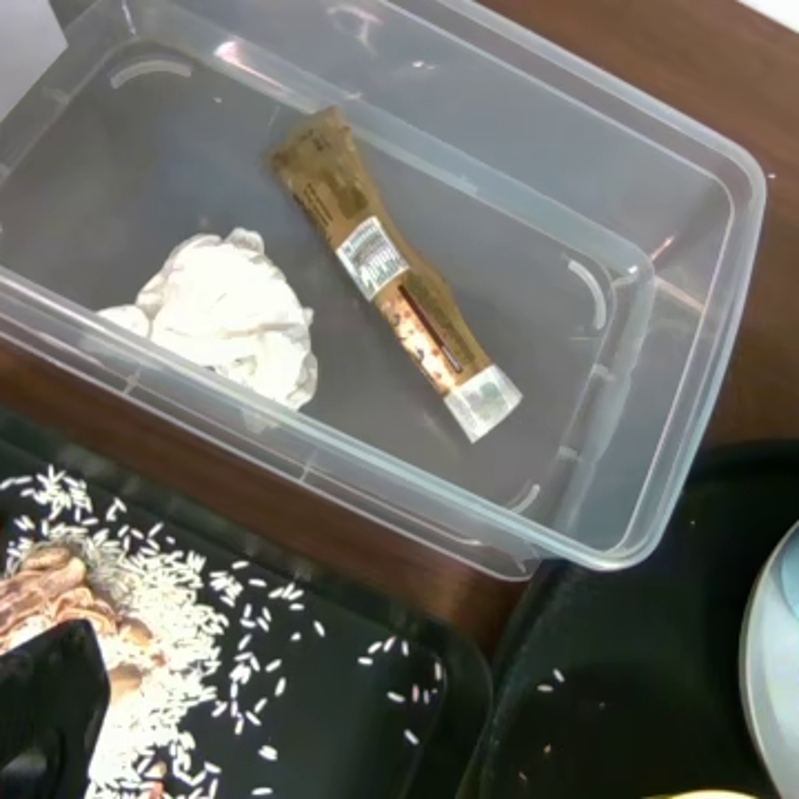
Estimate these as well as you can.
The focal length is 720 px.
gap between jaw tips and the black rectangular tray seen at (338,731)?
22.8cm
